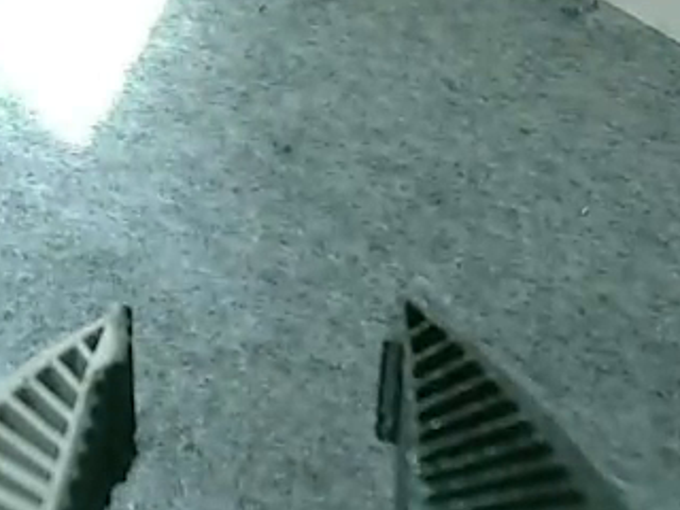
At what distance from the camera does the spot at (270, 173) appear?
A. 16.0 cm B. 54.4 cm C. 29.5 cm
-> C. 29.5 cm
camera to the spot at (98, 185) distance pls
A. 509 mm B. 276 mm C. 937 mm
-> B. 276 mm
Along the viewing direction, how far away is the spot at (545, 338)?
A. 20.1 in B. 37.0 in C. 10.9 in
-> C. 10.9 in
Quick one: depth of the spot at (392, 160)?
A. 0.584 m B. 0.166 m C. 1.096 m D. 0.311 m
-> D. 0.311 m
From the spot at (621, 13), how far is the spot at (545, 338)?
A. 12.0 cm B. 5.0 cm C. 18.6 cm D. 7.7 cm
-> C. 18.6 cm
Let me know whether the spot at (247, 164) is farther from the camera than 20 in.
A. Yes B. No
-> B. No
